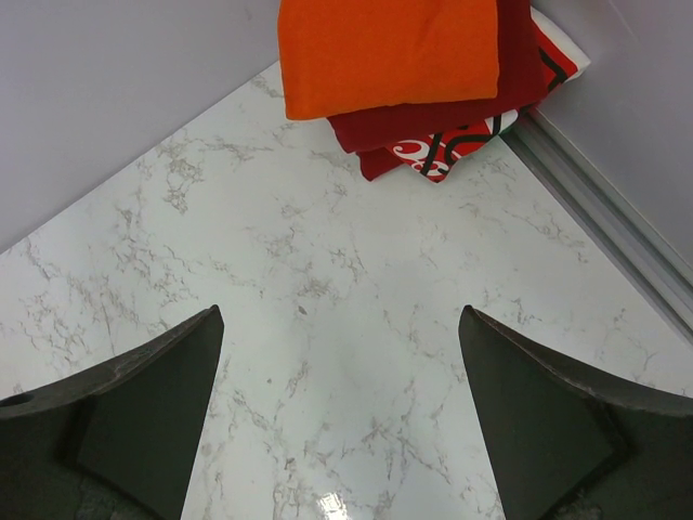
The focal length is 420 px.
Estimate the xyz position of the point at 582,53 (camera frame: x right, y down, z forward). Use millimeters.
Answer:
(204, -178, 360)

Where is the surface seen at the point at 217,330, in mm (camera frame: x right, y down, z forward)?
(-44, 24, 147)

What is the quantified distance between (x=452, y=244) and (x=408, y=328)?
0.316 ft

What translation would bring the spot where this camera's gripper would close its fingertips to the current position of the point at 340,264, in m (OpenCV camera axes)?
(-0.002, -0.017, 0.311)

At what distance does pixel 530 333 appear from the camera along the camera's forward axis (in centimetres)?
38.0

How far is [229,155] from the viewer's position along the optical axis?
0.563 meters

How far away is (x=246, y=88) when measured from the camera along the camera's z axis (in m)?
0.595

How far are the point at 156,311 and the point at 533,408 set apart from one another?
1.654 feet

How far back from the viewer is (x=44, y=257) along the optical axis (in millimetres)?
611

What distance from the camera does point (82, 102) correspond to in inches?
20.44

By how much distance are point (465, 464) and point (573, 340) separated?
14.3cm

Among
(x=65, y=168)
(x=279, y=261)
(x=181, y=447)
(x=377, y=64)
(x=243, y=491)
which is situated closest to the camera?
(x=181, y=447)

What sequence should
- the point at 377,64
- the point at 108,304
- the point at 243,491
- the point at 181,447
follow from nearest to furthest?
the point at 181,447 < the point at 377,64 < the point at 243,491 < the point at 108,304

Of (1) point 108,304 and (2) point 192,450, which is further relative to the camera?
(1) point 108,304

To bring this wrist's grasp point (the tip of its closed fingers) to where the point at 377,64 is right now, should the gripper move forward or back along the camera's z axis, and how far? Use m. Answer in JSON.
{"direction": "forward", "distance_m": 0.178}

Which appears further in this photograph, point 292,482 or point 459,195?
point 459,195

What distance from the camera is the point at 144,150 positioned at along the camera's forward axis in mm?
615

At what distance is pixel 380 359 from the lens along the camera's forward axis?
1.358 ft

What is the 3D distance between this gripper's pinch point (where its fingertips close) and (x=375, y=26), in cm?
26.3

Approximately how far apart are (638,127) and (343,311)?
308 millimetres

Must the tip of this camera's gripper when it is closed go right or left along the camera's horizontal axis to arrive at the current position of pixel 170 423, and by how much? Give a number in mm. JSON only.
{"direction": "left", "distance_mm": 42}

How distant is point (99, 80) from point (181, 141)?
12.3 centimetres

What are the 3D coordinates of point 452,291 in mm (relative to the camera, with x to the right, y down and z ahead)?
(105, 30, 413)

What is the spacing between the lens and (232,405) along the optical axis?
17.54 inches

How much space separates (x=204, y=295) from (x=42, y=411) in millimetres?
451

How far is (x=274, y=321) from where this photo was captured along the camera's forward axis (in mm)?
462

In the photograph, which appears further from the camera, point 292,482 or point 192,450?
point 292,482
